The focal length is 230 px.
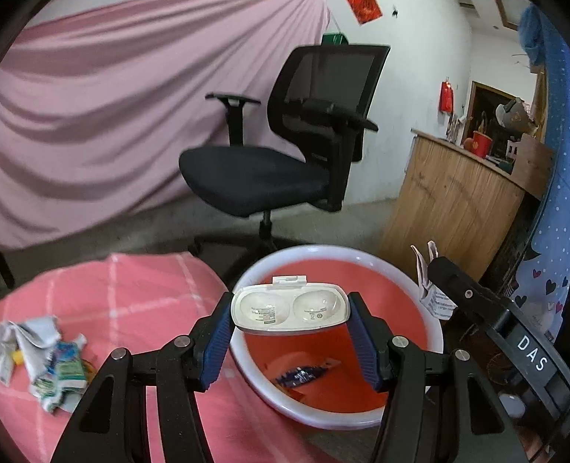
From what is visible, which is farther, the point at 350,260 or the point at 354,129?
the point at 354,129

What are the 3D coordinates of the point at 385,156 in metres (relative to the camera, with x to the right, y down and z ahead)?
(0.853, -0.647, 1.741)

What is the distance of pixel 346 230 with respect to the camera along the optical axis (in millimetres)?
1443

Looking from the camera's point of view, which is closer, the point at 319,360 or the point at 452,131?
the point at 319,360

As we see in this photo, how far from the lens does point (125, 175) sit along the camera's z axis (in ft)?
2.392

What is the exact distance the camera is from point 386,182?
195.6 cm

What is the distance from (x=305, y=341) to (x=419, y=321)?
275 millimetres

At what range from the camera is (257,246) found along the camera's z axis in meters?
0.844

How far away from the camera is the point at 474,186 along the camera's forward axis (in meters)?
0.475

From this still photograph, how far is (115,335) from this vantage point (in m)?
0.161

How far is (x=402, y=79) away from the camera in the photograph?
1375 mm

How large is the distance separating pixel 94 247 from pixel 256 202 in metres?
0.969

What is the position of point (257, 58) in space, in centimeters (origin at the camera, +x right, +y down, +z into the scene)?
(-12.5, -76.9, 78.7)

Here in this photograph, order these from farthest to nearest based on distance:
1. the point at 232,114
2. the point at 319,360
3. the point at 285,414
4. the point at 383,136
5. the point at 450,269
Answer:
the point at 383,136 > the point at 232,114 > the point at 319,360 > the point at 285,414 > the point at 450,269

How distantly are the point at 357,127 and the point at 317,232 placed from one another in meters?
0.922

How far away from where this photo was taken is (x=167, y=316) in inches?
7.89

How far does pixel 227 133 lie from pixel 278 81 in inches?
12.15
